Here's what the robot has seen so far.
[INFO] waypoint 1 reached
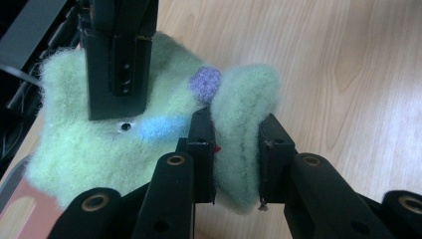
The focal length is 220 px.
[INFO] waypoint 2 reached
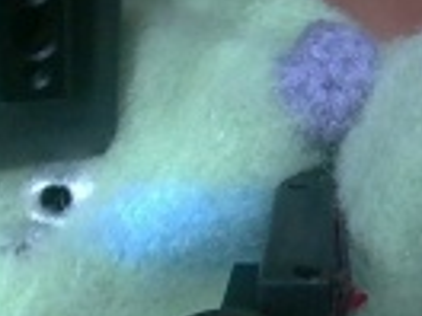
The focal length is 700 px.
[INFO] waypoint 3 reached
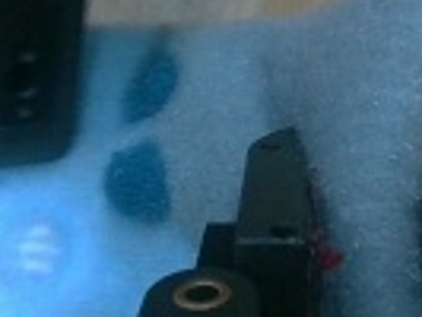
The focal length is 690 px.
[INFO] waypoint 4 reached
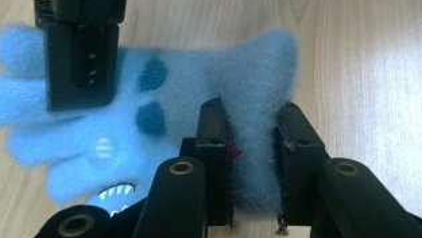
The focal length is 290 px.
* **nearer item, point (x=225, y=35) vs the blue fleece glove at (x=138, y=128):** the blue fleece glove at (x=138, y=128)
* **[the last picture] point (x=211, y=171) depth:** 2.9 in
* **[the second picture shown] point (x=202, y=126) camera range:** 3.8 in
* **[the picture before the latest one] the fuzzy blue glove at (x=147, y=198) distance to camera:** 4.2 in
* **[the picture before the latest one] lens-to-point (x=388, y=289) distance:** 3.2 in
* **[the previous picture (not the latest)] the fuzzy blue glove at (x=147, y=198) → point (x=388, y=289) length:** 1.6 in
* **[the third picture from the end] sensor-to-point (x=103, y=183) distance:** 4.1 in
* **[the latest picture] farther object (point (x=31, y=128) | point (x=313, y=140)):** point (x=31, y=128)
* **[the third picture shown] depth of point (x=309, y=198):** 3.3 in
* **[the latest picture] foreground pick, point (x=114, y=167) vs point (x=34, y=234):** point (x=114, y=167)
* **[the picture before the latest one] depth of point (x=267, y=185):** 3.3 in
